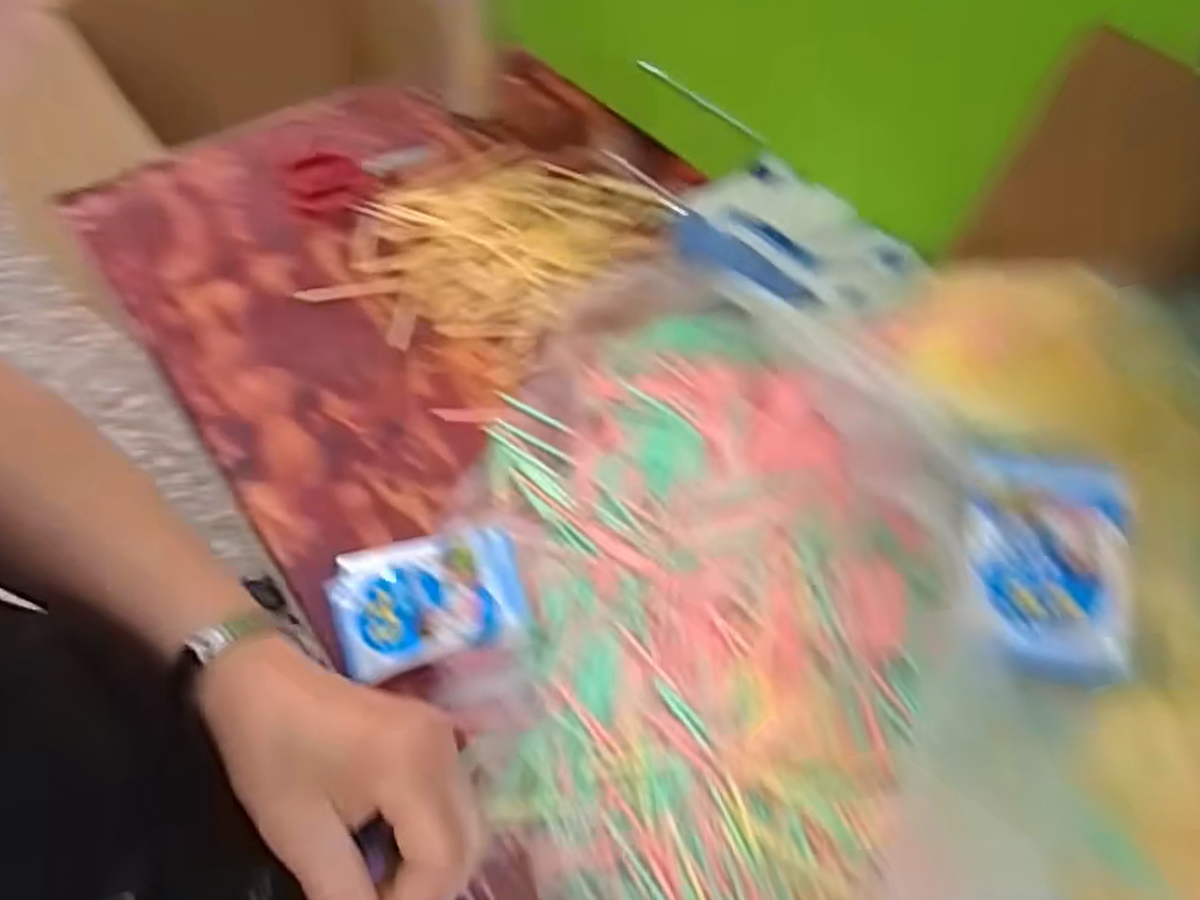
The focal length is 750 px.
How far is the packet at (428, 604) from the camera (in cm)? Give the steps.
Edge pixels: (334, 628), (521, 577)
Actual size ≈ 12.3 cm
Apparent size = √((521 − 334)² + (628 − 577)²) = 194 px
Depth = focal length × actual size ÷ apparent size = 750 × 12.3 ÷ 194 = 47.6 cm
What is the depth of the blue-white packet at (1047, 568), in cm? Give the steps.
Edge pixels: (1047, 456), (1049, 679)
Actual size ≈ 11.9 cm
Apparent size = √((1049 − 1047)² + (679 − 456)²) = 223 px
Depth = focal length × actual size ÷ apparent size = 750 × 11.9 ÷ 223 = 40.0 cm
